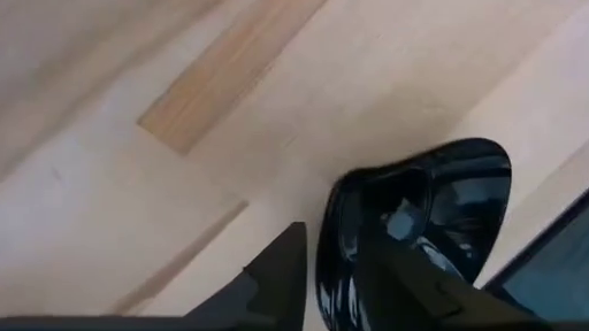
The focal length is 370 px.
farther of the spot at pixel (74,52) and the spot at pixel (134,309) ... The spot at pixel (134,309).
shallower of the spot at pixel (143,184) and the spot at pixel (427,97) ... The spot at pixel (143,184).
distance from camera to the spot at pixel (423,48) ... 12.5 centimeters.
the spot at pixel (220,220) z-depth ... 12.6 centimeters.
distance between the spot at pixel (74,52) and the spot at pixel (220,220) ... 6.5 centimeters.
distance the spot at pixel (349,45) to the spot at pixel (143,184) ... 7.3 centimeters.
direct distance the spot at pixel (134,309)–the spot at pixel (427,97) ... 13.0 centimeters.
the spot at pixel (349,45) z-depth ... 11.2 centimeters.
